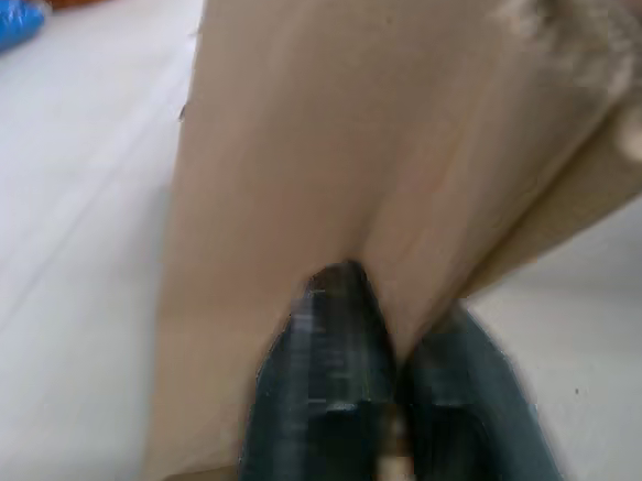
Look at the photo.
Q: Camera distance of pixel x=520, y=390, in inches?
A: 2.3in
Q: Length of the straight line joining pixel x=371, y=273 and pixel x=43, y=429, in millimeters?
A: 155mm
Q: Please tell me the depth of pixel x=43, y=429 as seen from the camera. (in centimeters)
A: 16.1cm
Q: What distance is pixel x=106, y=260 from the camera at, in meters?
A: 0.226m
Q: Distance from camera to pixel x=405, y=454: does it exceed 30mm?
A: yep
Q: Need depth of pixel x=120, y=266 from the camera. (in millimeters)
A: 221mm
